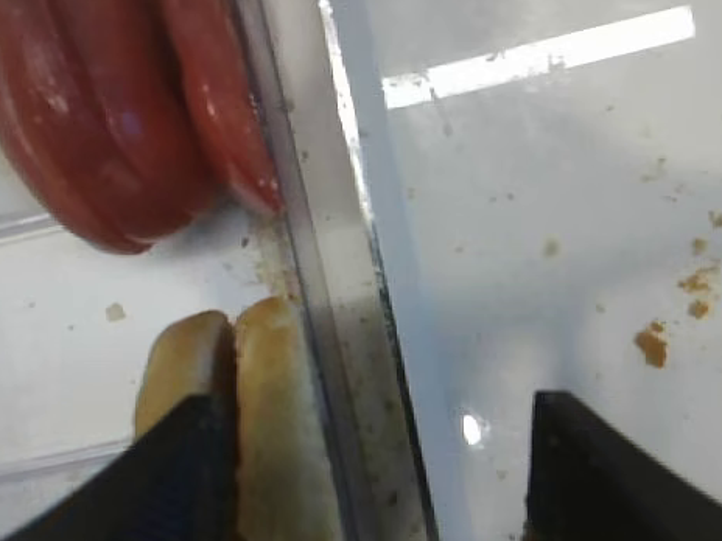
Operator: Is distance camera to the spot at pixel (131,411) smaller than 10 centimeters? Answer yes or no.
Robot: No.
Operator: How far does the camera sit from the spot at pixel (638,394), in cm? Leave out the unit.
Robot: 21.1
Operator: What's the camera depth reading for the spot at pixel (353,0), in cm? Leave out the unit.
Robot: 20.9
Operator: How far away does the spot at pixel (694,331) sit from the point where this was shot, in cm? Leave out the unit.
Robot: 20.9
